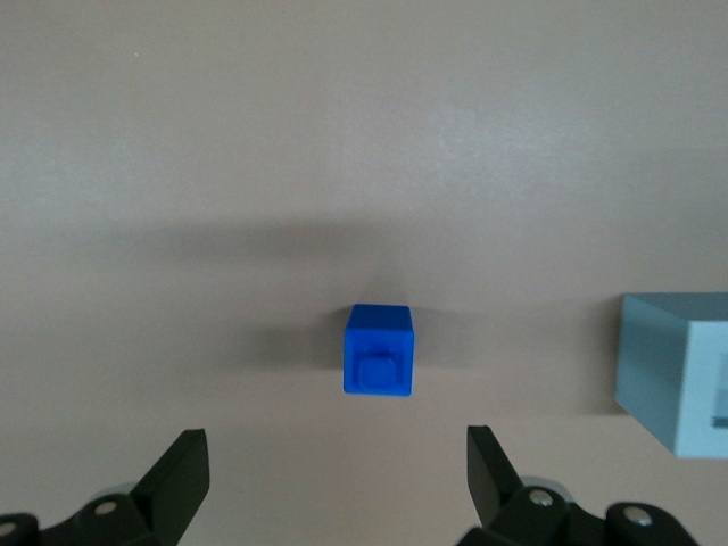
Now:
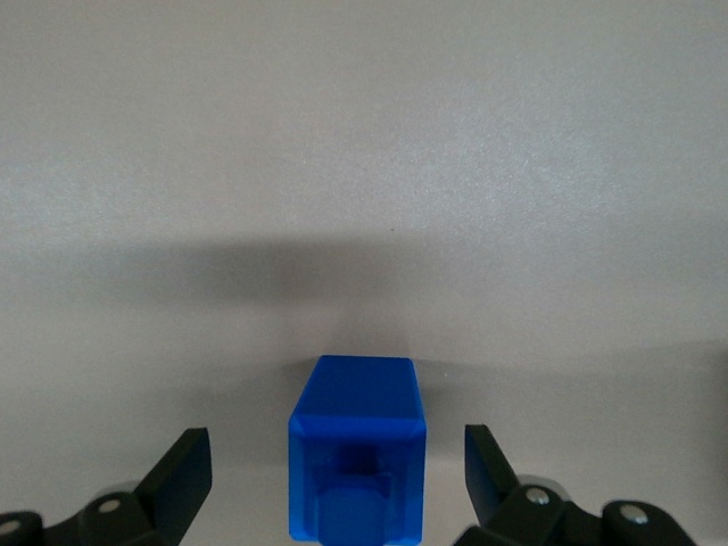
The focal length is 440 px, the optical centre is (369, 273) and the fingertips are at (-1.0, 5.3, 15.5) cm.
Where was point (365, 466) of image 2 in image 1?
[383, 353]
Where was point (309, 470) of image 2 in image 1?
[356, 354]
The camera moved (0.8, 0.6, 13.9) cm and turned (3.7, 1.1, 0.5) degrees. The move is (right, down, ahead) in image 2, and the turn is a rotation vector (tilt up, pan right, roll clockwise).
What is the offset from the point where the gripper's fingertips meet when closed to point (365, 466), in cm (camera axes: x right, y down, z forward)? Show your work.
In image 1: (383, 353)
Lens distortion: small
Corrected for the turn = (383, 353) rotated by (-3.7, -1.1, -0.5) degrees = (376, 383)
Parallax in y = 383 - 466 = -83 px
Pixels from centre = 383 - 273 = 110 px
Depth = (focal length × move down - pixels from centre × move ahead) / parallax = (440 × 0.6 - 110 × 13.9) / (-83) = (264 - 1529) / (-83) = -1265 / (-83) = 15.2 cm
Right of the camera = (x - centre x) × depth / focal length = (365 - 369) × 15.2 / 440 = -0.1 cm
Down from the camera = (y - centre y) × depth / focal length = (466 - 273) × 15.2 / 440 = 6.7 cm
Offset = (right, down, depth) - fingertips = (-0.1, 6.7, 15.2) - (-1.0, 5.3, 15.5) = (0.9, 1.4, -0.3) cm
Would closing now pinch that exact spot? maybe
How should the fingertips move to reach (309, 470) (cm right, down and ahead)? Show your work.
In image 1: (356, 354)
Lens distortion: small
Corrected for the turn = (356, 354) rotated by (-3.7, -1.1, -0.5) degrees = (348, 384)
Parallax in y = 384 - 470 = -86 px
Pixels from centre = 384 - 273 = 111 px
Depth = (focal length × move down - pixels from centre × move ahead) / parallax = (440 × 0.6 - 111 × 13.9) / (-86) = (264 - 1542.9) / (-86) = -1278.9 / (-86) = 14.9 cm
Right of the camera = (x - centre x) × depth / focal length = (309 - 369) × 14.9 / 440 = -2.0 cm
Down from the camera = (y - centre y) × depth / focal length = (470 - 273) × 14.9 / 440 = 6.7 cm
Offset = (right, down, depth) - fingertips = (-2.0, 6.7, 14.9) - (-1.0, 5.3, 15.5) = (-1.0, 1.4, -0.6) cm
Would closing now pinch that exact spot? maybe
